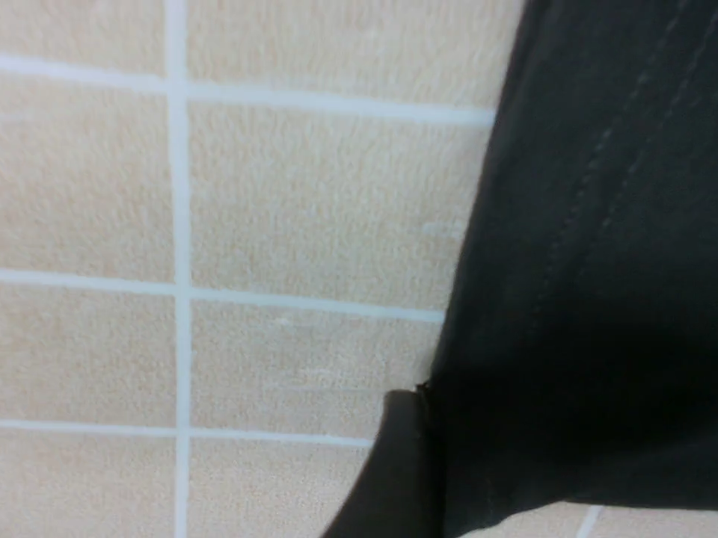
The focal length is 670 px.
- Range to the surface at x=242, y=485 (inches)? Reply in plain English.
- In this image, the depth of the surface at x=242, y=485 is roughly 6.0 in.
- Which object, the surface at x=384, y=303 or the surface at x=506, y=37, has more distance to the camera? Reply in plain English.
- Depth comparison of the surface at x=384, y=303 and the surface at x=506, y=37: the farther is the surface at x=384, y=303.
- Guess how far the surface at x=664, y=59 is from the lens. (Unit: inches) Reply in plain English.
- The distance from the camera to the surface at x=664, y=59 comes out to 3.8 in.
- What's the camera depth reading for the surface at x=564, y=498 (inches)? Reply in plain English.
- The distance from the camera to the surface at x=564, y=498 comes out to 5.8 in.
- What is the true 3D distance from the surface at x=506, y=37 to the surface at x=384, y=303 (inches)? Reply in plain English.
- Straight-line distance, the surface at x=506, y=37 to the surface at x=384, y=303: 2.0 in.
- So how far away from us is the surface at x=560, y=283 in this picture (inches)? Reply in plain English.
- The estimated depth of the surface at x=560, y=283 from the camera is 4.6 in.
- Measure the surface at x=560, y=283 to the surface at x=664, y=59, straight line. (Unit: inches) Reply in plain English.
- As the crow flies, the surface at x=560, y=283 to the surface at x=664, y=59 is 1.5 in.
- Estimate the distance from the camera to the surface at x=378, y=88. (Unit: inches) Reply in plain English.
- From the viewpoint of this photo, the surface at x=378, y=88 is 3.8 in away.
